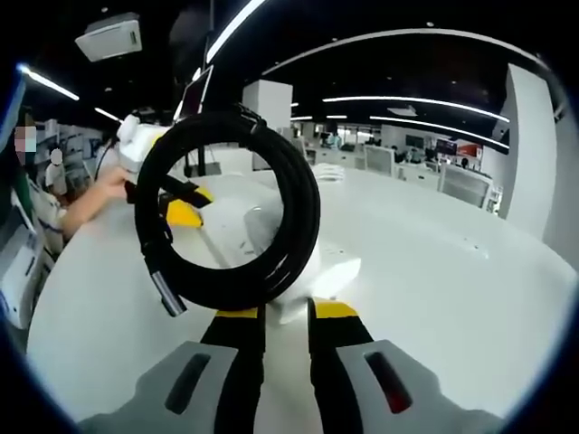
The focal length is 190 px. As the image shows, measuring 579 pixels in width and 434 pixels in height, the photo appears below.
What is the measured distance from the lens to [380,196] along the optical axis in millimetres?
466

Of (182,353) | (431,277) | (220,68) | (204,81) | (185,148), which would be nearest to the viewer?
(182,353)

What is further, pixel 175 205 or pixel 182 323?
pixel 175 205

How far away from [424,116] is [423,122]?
19.1cm

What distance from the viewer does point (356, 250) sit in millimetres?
216

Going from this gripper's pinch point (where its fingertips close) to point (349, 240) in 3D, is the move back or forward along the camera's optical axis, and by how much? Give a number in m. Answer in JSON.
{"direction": "forward", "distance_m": 0.114}

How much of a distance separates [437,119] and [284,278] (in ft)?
18.499

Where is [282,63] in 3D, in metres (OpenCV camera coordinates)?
(-0.124, -3.337, 3.193)

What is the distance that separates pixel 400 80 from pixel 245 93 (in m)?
4.019

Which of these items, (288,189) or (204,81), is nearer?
(288,189)

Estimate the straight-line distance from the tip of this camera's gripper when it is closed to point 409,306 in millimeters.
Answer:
98

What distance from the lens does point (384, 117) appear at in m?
4.228

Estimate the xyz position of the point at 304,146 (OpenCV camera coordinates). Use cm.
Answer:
(29.5, -129.1, 337.0)

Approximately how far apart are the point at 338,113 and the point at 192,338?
5855 mm

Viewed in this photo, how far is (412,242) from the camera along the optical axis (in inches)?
9.40

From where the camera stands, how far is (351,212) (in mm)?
339

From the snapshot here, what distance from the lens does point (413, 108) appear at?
3574 millimetres

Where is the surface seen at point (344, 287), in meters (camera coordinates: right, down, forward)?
(0.050, 0.063, 0.157)

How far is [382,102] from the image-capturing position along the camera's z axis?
398.4cm

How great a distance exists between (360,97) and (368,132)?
1.052 meters

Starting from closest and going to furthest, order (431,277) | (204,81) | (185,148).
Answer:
(185,148)
(431,277)
(204,81)

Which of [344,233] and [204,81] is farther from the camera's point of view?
[204,81]

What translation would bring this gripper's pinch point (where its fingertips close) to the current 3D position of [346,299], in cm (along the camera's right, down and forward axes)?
(3.7, 1.4, 1.6)

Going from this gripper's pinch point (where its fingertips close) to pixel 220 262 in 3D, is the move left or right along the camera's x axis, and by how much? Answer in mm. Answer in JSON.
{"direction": "left", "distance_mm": 79}

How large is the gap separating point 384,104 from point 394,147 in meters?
1.236

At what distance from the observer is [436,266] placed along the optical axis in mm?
181

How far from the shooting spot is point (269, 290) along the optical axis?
88mm
